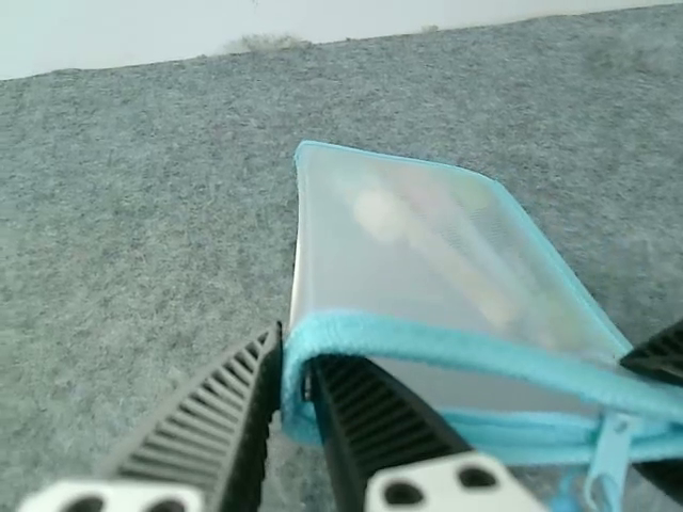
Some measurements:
> So how far away from us is the spot at pixel 515,283 in this picture? A rough figure will do. Write numbers in words.
Twenty-two centimetres.
> how far away is the spot at pixel 510,90 from the camera in this shot
A rough figure will do. Write numbers in words.
Thirty-five centimetres.
> What's the difference between how far the spot at pixel 86,107 is and how far the spot at pixel 80,347 is from the camera? A rough figure will do. Write numbers in words.
Twelve centimetres.
> Which is closer: the spot at pixel 124,405, the spot at pixel 142,115?
The spot at pixel 124,405.
> Can you tell how far the spot at pixel 272,107 is from the camera? A rough figure will do. Write numbers in words.
Thirty-four centimetres.
